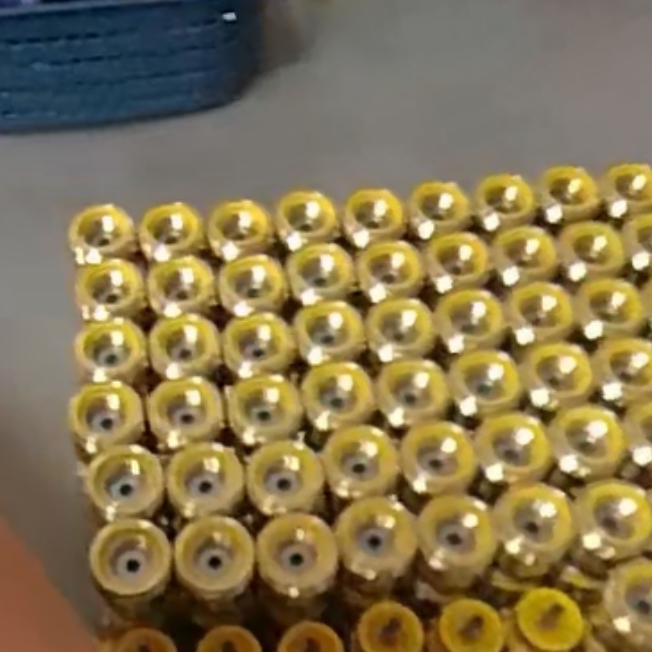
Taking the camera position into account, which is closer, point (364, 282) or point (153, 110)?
point (364, 282)

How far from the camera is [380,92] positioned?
648 millimetres

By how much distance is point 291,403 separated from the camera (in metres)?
0.450

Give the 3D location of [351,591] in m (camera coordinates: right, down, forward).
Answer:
(0.011, 0.111, 0.450)

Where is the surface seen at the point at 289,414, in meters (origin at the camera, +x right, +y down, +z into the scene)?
(-0.016, 0.037, 0.450)

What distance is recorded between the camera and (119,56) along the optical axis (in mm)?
577

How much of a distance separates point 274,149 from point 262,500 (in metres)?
0.282

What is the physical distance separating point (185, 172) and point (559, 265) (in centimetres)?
23.9

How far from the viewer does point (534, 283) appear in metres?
0.497

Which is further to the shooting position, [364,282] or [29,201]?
[29,201]

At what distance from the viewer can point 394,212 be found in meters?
0.507

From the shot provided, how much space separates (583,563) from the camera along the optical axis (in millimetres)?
447

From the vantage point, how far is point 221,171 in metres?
0.640

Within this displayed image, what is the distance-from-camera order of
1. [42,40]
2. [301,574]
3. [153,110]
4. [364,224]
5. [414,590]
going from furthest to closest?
1. [153,110]
2. [42,40]
3. [364,224]
4. [414,590]
5. [301,574]

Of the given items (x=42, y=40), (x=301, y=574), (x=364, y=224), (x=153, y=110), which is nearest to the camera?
(x=301, y=574)

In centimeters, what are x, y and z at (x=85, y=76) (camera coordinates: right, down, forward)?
(-13.3, -13.8, 58.3)

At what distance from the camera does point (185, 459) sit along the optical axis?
43.2cm

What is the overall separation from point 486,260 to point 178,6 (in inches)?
8.46

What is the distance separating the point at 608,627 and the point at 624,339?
0.126 m

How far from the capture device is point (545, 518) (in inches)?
17.15

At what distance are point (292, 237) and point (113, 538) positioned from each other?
165mm

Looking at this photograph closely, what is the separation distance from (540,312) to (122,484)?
7.91 inches

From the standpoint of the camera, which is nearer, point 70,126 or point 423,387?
point 423,387
